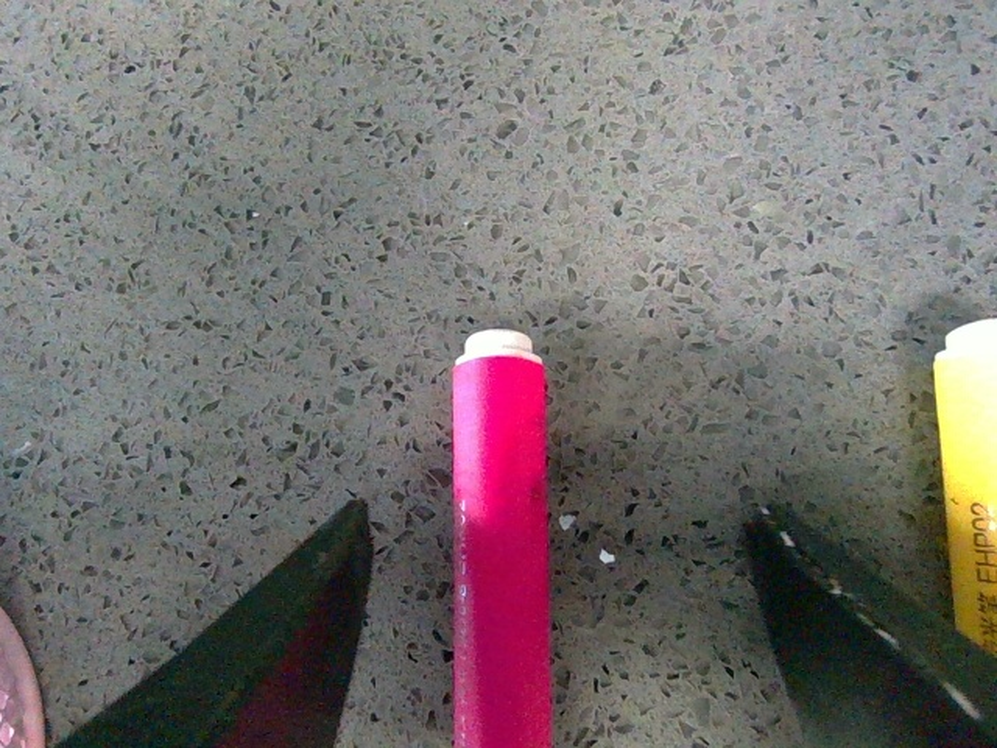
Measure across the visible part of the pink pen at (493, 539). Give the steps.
Actual size ≈ 1.4 cm
Opposite edges: (455, 539), (547, 539)
Apparent size = 547 − 455 = 92 px
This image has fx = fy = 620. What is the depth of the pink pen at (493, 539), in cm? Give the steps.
Distance from the camera = focal length × actual size / apparent size = 620 × 1.4 / 92 = 9.4 cm
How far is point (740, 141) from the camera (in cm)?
11.4
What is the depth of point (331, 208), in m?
0.123
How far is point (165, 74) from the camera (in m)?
0.135
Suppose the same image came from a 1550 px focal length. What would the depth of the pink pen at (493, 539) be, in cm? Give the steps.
Distance from the camera = focal length × actual size / apparent size = 1550 × 1.4 / 92 = 23.6 cm
